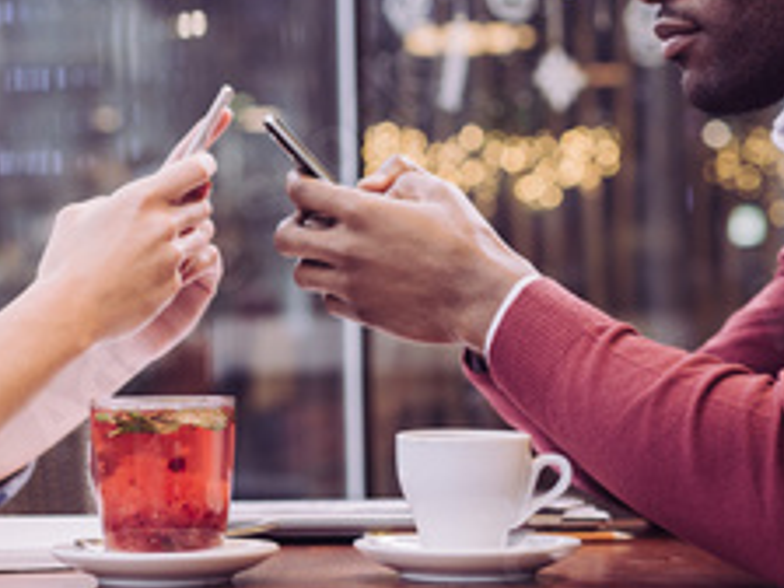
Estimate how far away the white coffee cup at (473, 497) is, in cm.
129.8
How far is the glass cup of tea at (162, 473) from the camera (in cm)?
130.7
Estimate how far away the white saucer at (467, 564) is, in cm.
125.4
